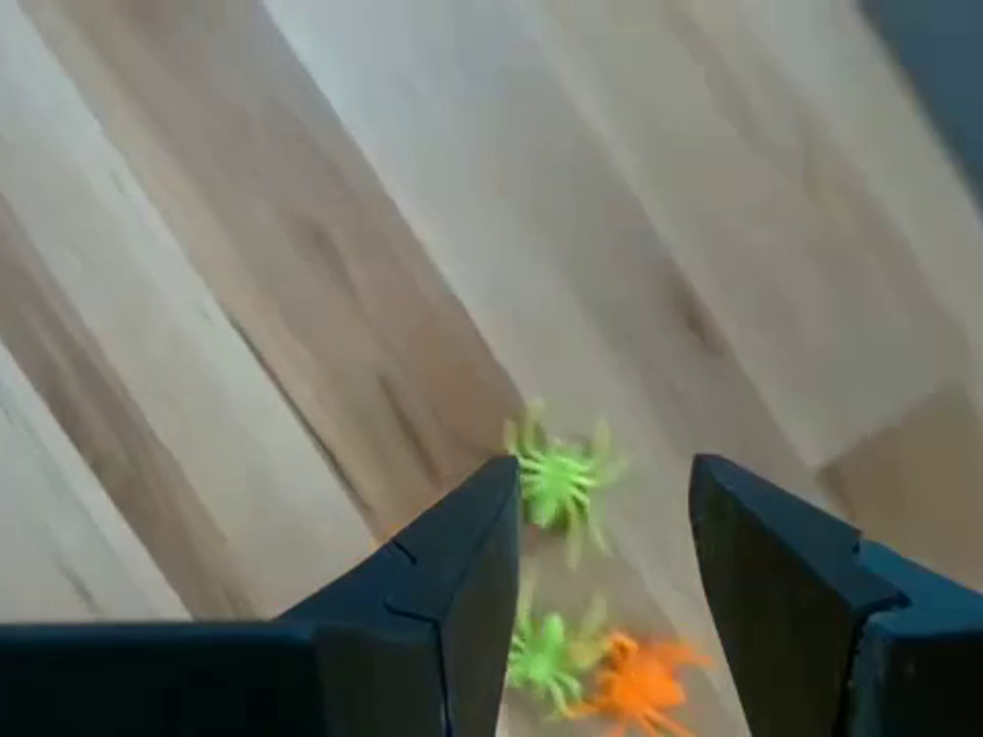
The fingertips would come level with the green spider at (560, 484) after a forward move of 1.3 inches.
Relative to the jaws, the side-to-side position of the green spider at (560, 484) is 0.3 inches left.
